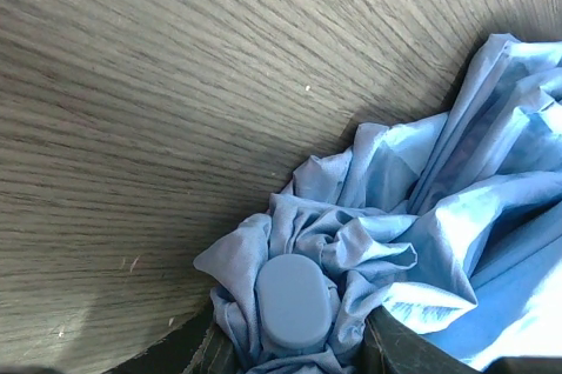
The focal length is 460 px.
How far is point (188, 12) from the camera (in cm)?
8.4
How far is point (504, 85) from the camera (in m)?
0.178
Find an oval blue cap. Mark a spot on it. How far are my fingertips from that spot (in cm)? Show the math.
Where the fingertips would meet: pixel (295, 290), depth ≈ 14.9 cm
Oval blue cap: pixel (289, 287), depth ≈ 10.8 cm
Ahead = object depth − fingertip depth = 10.8 − 14.9 = -4.1 cm
Right of the fingertips ≈ 0.0 cm
Down from the fingertips ≈ -0.6 cm
Straight-line distance = √(ahead² + right² + down²) = √((-4.1)² + 0.0² + (-0.6)²) = 4.1 cm
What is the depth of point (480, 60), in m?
0.172
